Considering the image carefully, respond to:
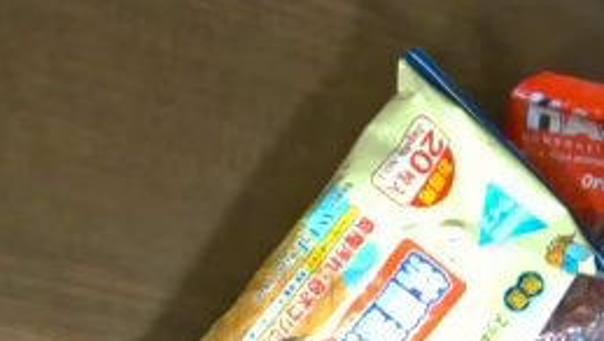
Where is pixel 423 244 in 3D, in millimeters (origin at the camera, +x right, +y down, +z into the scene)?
(53, 33, 351)

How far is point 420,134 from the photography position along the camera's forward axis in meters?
0.350

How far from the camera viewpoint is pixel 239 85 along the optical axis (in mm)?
374

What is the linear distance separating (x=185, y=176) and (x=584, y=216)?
0.190 meters

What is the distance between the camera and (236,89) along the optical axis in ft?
1.226

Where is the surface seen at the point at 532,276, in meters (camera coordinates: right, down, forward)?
(0.102, 0.047, 0.352)

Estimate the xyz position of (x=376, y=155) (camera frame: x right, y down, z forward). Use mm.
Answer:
(33, -7, 352)

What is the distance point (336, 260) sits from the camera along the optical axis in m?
0.347

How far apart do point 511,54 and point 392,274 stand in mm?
135

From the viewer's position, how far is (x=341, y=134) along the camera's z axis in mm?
385

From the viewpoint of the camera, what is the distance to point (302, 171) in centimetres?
38.2

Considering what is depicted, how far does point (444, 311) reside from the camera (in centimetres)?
35.8

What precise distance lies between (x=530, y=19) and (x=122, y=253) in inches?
9.41

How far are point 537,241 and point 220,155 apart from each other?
15.2cm

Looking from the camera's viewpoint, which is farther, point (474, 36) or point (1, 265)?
point (474, 36)

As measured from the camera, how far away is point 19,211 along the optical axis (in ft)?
1.168

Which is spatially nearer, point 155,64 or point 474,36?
point 155,64

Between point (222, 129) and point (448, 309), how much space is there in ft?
0.446

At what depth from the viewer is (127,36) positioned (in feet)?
1.187

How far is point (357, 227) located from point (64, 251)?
14.2 cm
